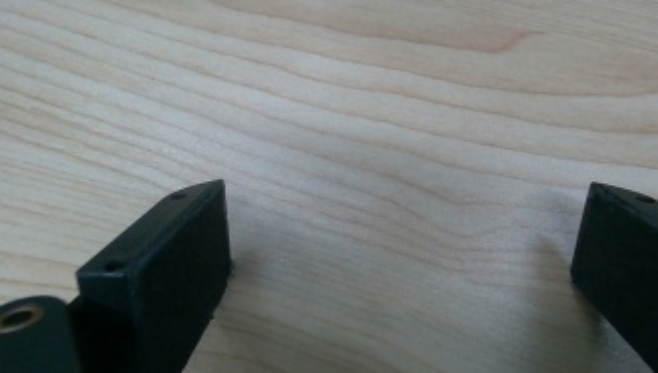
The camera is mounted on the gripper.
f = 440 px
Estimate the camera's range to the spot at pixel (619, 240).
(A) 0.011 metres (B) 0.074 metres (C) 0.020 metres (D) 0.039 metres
(B) 0.074 metres
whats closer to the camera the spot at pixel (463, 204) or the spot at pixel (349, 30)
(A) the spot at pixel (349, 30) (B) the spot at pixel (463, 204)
(B) the spot at pixel (463, 204)
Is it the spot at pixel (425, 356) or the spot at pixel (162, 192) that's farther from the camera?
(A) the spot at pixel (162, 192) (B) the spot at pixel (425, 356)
(A) the spot at pixel (162, 192)
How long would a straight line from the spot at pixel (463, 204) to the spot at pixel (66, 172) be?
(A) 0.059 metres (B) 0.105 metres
(B) 0.105 metres
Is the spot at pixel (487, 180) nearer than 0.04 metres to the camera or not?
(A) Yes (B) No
(B) No
